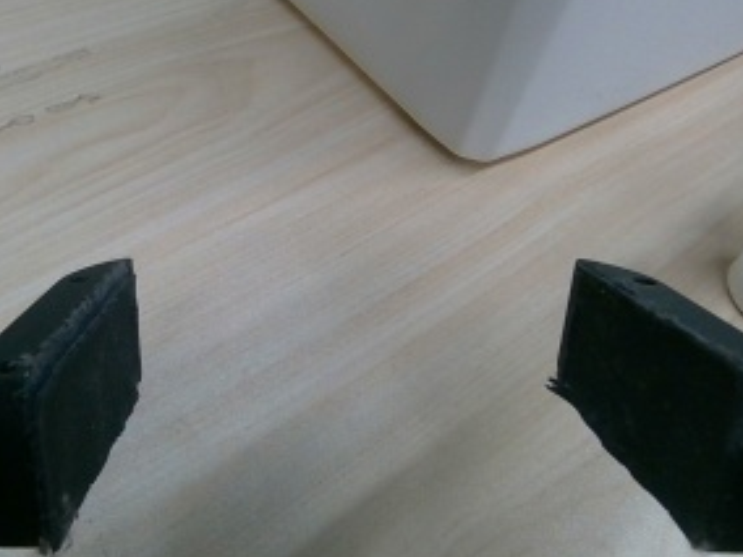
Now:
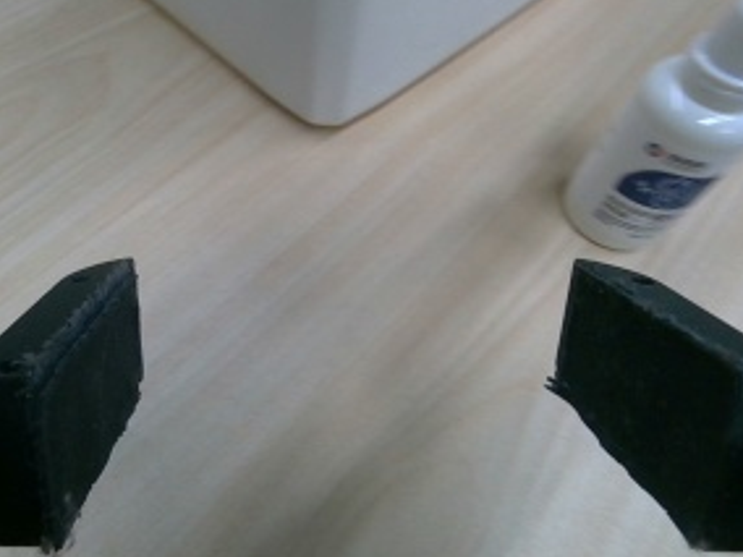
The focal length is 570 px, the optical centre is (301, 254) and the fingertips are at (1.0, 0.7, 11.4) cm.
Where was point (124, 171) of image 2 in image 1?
[260, 170]
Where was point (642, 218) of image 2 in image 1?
out of view
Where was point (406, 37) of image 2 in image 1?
[580, 80]
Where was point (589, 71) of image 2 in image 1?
out of view
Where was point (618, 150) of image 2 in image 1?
out of view
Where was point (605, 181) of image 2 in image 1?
out of view
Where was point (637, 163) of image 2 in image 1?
out of view
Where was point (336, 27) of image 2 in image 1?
[520, 53]
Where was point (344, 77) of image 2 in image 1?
[509, 108]
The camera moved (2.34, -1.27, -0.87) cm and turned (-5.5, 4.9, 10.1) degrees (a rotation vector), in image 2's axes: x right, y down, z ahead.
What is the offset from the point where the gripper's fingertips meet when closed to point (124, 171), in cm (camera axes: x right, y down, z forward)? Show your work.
Same point in image 1: (260, 170)
Lens distortion: small
Without the rotation = (260, 170) rotated by (5.5, -4.9, -10.1) degrees = (190, 125)
Shift in x = 190 - 124 = 66 px
Pixels from centre = 190 - 301 = -111 px
Depth = (focal length × move right - pixels from centre × move ahead) / shift = (570 × 2.34 - (-111) × (-0.87)) / 66 = (1333.8 - 96.57) / 66 = 1237.23 / 66 = 18.7 cm
Right of the camera = (x - centre x) × depth / focal length = (124 - 301) × 18.7 / 570 = -5.8 cm
Down from the camera = (y - centre y) × depth / focal length = (171 - 254) × 18.7 / 570 = -2.7 cm
Offset = (right, down, depth) - fingertips = (-5.8, -2.7, 18.7) - (1.0, 0.7, 11.4) = (-6.8, -3.4, 7.3) cm
Between the fingers? no
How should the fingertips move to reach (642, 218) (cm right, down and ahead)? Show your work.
Same point in image 1: out of view, so can't triangulate
Depth ≈ 15.9 cm
Right of the camera = (x - centre x) × depth / focal length = (642 - 301) × 15.9 / 570 = 9.5 cm
Down from the camera = (y - centre y) × depth / focal length = (218 - 254) × 15.9 / 570 = -1.0 cm
Offset = (right, down, depth) - fingertips = (9.5, -1.0, 15.9) - (1.0, 0.7, 11.4) = (8.5, -1.7, 4.5) cm
Between the fingers? no
